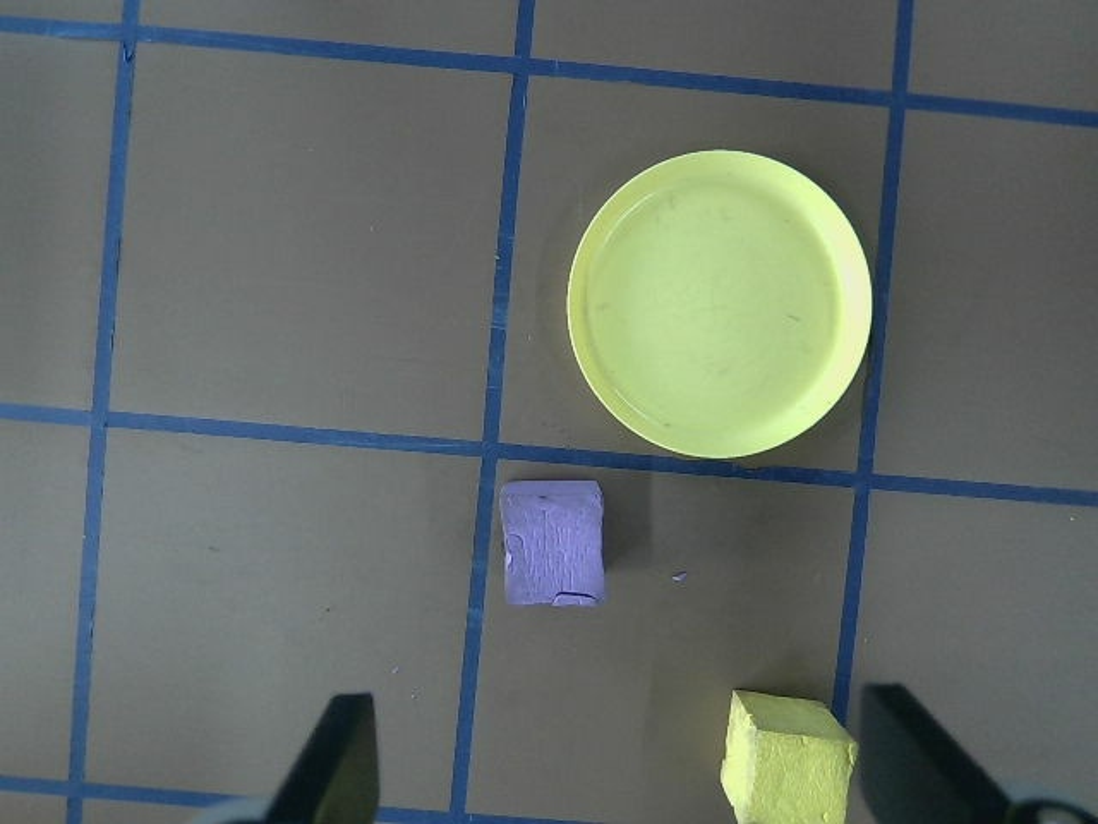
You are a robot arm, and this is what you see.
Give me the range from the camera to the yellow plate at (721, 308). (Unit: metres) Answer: Somewhere near 0.499 metres.
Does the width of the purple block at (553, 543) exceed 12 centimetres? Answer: no
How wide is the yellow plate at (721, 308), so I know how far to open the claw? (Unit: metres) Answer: 0.189 metres, roughly.
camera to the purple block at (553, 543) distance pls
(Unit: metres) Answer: 0.469 metres, roughly.
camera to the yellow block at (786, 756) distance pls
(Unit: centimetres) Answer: Approximately 45.0 centimetres.
